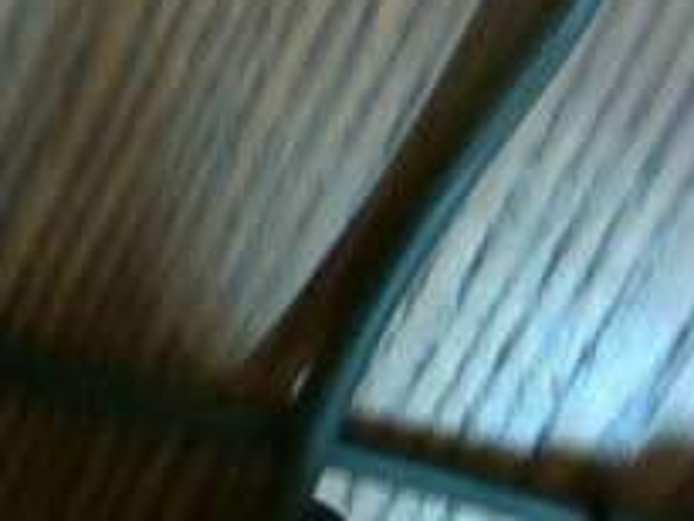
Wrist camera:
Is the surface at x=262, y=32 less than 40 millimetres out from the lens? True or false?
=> False
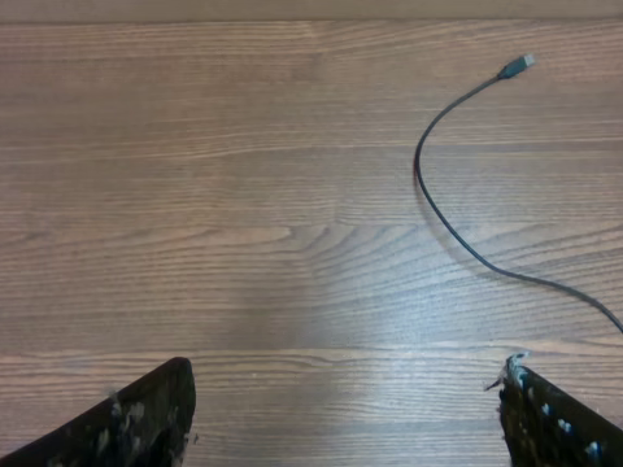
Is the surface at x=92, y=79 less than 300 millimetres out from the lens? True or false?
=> False
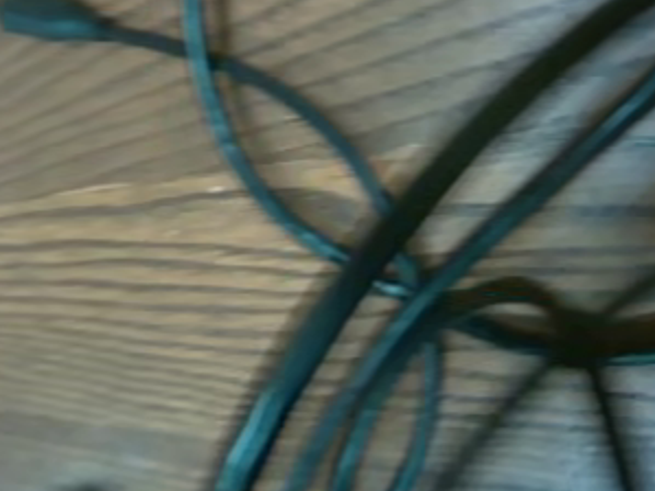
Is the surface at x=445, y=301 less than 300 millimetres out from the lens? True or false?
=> True
